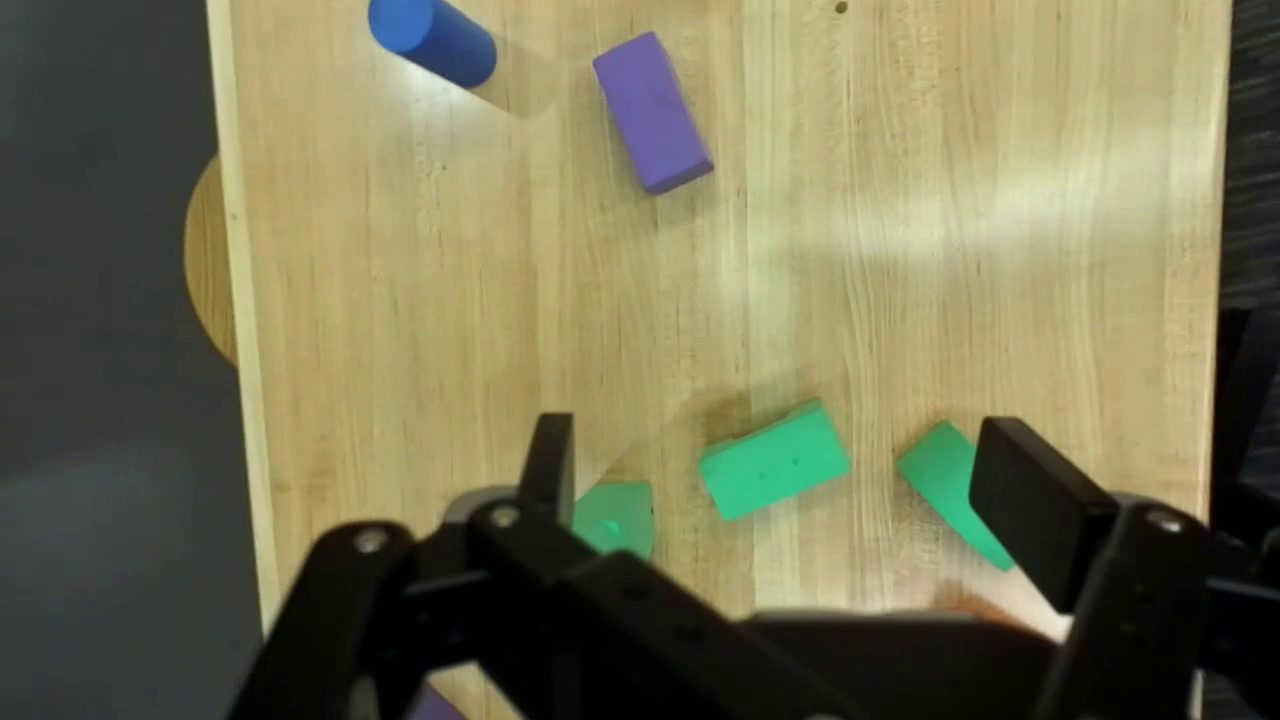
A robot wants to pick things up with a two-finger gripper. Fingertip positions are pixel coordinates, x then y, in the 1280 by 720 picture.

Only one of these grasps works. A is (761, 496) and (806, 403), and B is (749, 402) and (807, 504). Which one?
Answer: B

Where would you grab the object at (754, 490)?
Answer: [[753, 408], [799, 499]]

